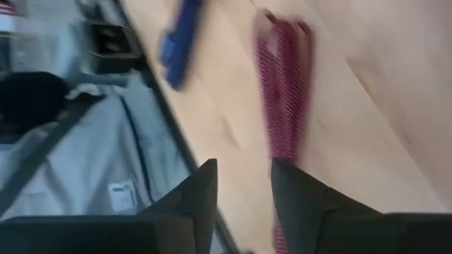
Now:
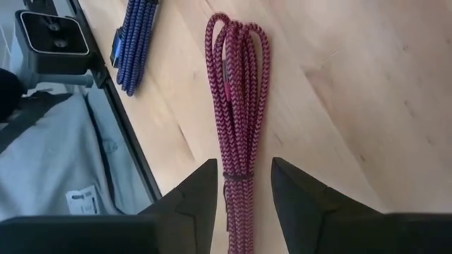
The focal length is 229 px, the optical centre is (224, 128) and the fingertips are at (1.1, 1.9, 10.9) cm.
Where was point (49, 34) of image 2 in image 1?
[106, 40]
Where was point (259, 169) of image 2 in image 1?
[304, 152]
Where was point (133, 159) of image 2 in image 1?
[177, 150]
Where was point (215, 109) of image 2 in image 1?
[265, 99]
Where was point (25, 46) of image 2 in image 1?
[84, 51]
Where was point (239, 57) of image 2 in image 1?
[285, 50]
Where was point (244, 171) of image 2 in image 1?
[290, 155]
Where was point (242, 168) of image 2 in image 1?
[288, 152]
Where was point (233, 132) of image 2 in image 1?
[279, 119]
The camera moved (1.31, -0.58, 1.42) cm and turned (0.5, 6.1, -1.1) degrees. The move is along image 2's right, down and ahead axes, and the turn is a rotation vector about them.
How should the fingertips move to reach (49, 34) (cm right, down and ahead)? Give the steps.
In image 1: (106, 40)
Lens distortion: small
With the camera's turn undone = (106, 40) rotated by (-0.5, -6.1, 1.1) degrees = (76, 34)
Parallax in x = 76 - 49 = 27 px
Pixels from centre = 76 - 224 = -148 px
Depth = (focal length · move right - pixels from centre · move ahead) / parallax = (229 · 1.31 - (-148) · 1.42) / 27 = (299.99 - (-210.16)) / 27 = 510.15 / 27 = 18.9 cm
Right of the camera ≈ -14.6 cm
Down from the camera ≈ -7.8 cm
Offset = (right, down, depth) - fingertips = (-14.6, -7.8, 18.9) - (1.1, 1.9, 10.9) = (-15.7, -9.7, 8.0) cm
Is that point where the fingertips would close? no
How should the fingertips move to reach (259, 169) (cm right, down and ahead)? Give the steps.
In image 1: (304, 152)
Lens distortion: small
With the camera's turn undone = (304, 152) rotated by (-0.5, -6.1, 1.1) degrees = (277, 155)
Parallax in x = 277 - 259 = 18 px
Pixels from centre = 277 - 224 = 53 px
Depth = (focal length · move right - pixels from centre · move ahead) / parallax = (229 · 1.31 - 53 · 1.42) / 18 = (299.99 - 75.26) / 18 = 224.73 / 18 = 12.5 cm
Right of the camera = (x - centre x) · depth / focal length = (259 - 224) · 12.5 / 229 = 1.9 cm
Down from the camera = (y - centre y) · depth / focal length = (169 - 128) · 12.5 / 229 = 2.2 cm
Offset = (right, down, depth) - fingertips = (1.9, 2.2, 12.5) - (1.1, 1.9, 10.9) = (0.8, 0.3, 1.6) cm
Is that point where the fingertips would close? maybe
